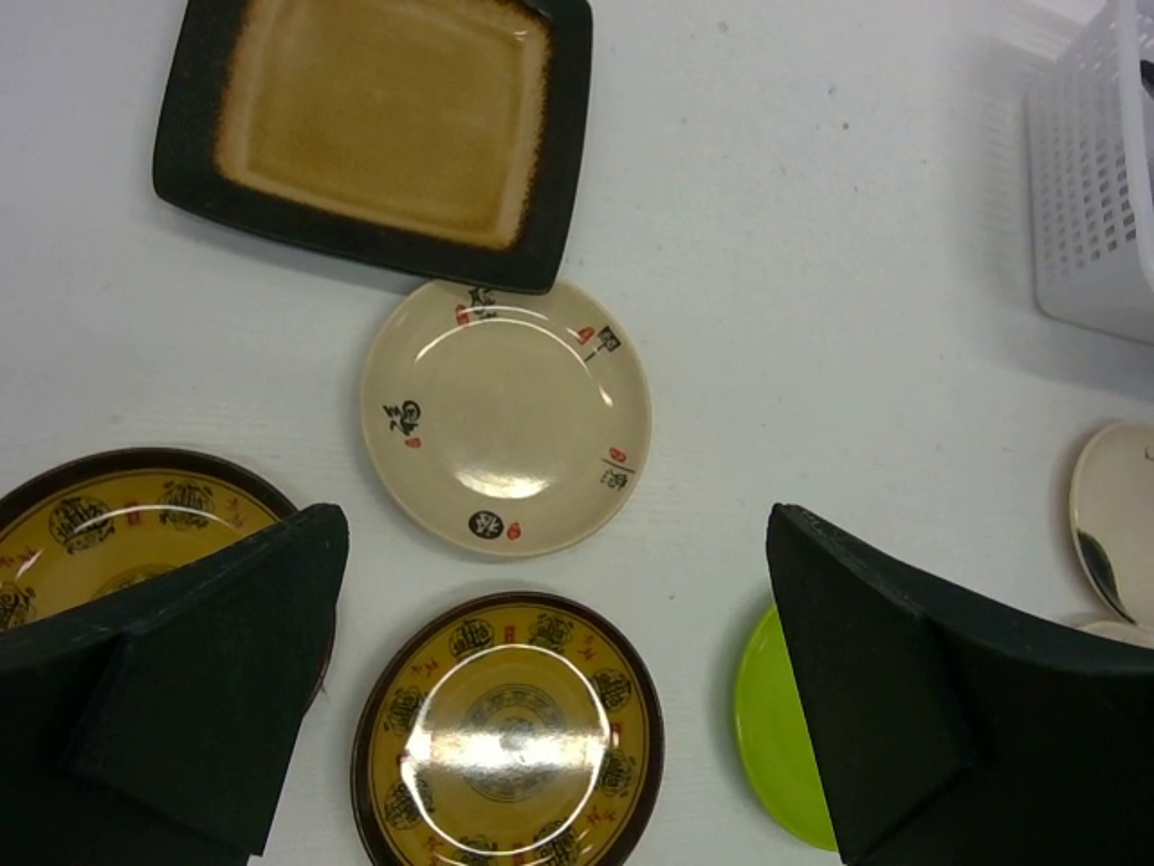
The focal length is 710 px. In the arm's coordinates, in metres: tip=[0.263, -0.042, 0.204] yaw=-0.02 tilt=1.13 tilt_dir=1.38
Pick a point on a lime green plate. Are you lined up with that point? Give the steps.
Lime green plate: at (779, 731)
Spot straight below the gripper: (428, 562)
Offset right in the picture ~ 0.192 m
Offset up in the picture ~ -0.089 m
Picture right, in the arm's axes = (cos(yaw), sin(yaw)) = (cos(-0.02), sin(-0.02)) = (1.000, -0.020)
Picture up, in the arm's axes = (-sin(yaw), cos(yaw)) = (0.020, 1.000)
Move = offset right * picture right + offset up * picture up = 0.192 * (1.000, -0.020) + (-0.089) * (0.020, 1.000) = (0.190, -0.093) m
Target = tip + move = (0.263, -0.042) + (0.190, -0.093) = (0.453, -0.135) m
Length of the move = sqrt(0.190**2 + (-0.093)**2) = 0.212 m
Lined up (within 0.02 m)? 0.212 >= 0.02, so no
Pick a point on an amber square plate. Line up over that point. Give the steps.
Amber square plate: at (381, 127)
Spot straight below the gripper: (428, 562)
Offset right in the picture ~ -0.036 m
Offset up in the picture ~ 0.223 m
Picture right, in the arm's axes = (cos(yaw), sin(yaw)) = (cos(-0.02), sin(-0.02)) = (1.000, -0.020)
Picture up, in the arm's axes = (-sin(yaw), cos(yaw)) = (0.020, 1.000)
Move = offset right * picture right + offset up * picture up = -0.036 * (1.000, -0.020) + 0.223 * (0.020, 1.000) = (-0.032, 0.224) m
Target = tip + move = (0.263, -0.042) + (-0.032, 0.224) = (0.231, 0.182) m
Length of the move = sqrt((-0.032)**2 + 0.224**2) = 0.226 m
Lined up before the move (within 0.02 m)? 0.226 >= 0.02, so no
